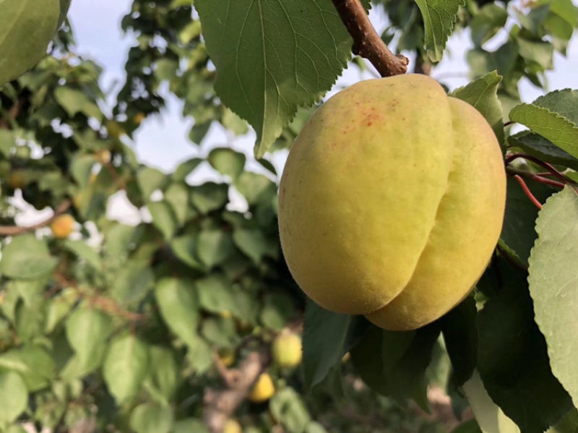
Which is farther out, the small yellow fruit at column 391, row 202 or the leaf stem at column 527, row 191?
The leaf stem
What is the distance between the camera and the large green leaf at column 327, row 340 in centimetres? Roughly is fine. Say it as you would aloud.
Twenty centimetres
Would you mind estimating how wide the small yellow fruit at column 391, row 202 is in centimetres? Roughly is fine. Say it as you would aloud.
Five centimetres
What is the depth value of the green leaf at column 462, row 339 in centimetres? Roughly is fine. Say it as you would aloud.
Eighteen centimetres
